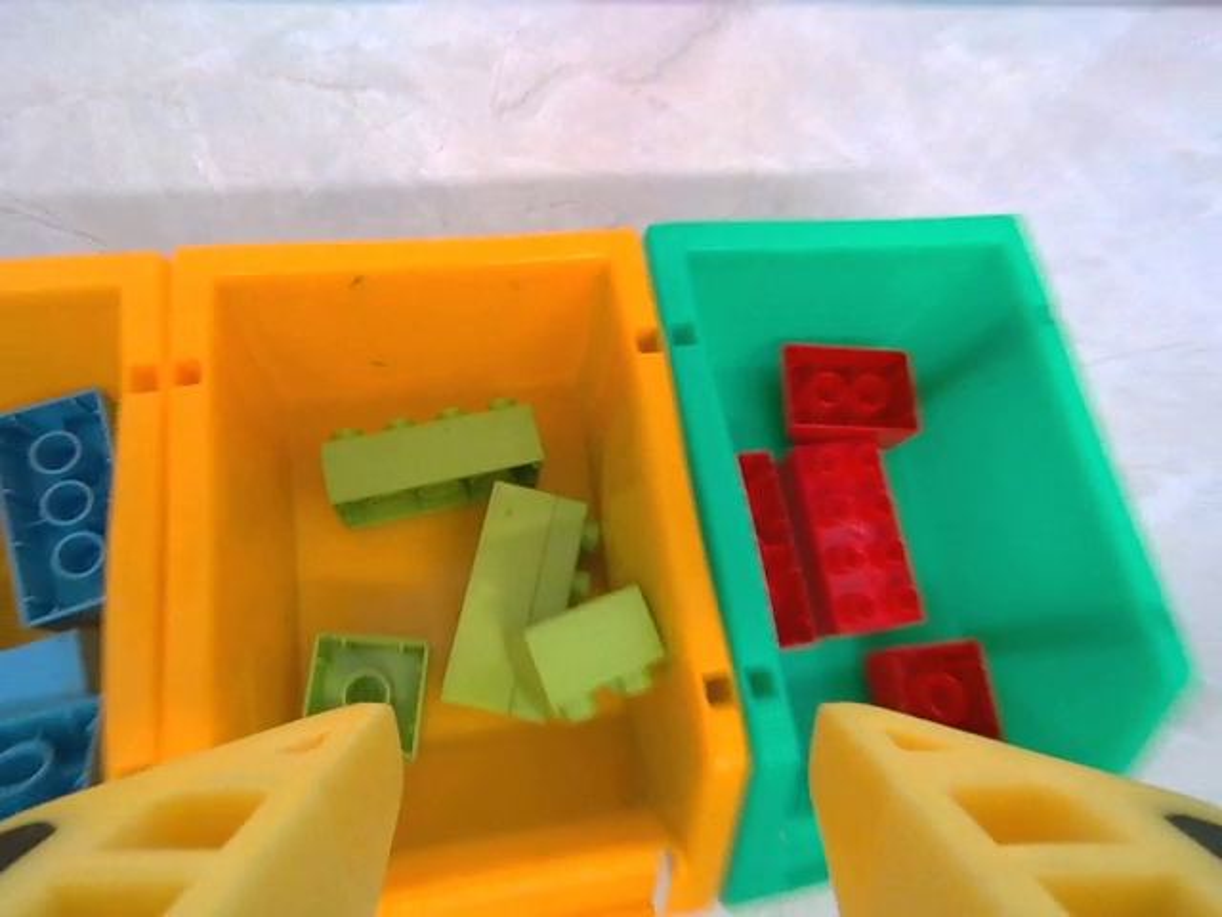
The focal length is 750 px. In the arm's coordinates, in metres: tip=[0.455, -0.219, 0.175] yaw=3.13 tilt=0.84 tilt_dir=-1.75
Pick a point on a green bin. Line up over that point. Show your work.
Green bin: pixel (993, 308)
Spot straight below the gripper: (516, 748)
Gap right in the image ≈ 0.139 m
Gap up in the image ≈ 0.127 m
Image right, in the arm's axes = (cos(yaw), sin(yaw)) = (cos(3.13), sin(3.13)) = (-1.000, 0.012)
Image up, in the arm's axes = (-sin(yaw), cos(yaw)) = (-0.012, -1.000)
Move = gap right * image right + gap up * image up = 0.139 * (-1.000, 0.012) + 0.127 * (-0.012, -1.000) = (-0.141, -0.125) m
Target = tip + move = (0.455, -0.219) + (-0.141, -0.125) = (0.314, -0.344) m
Distance to move = sqrt((-0.141)^2 + (-0.125)^2) = 0.188 m
Lined up already (within 0.02 m)? 0.188 >= 0.02, so no
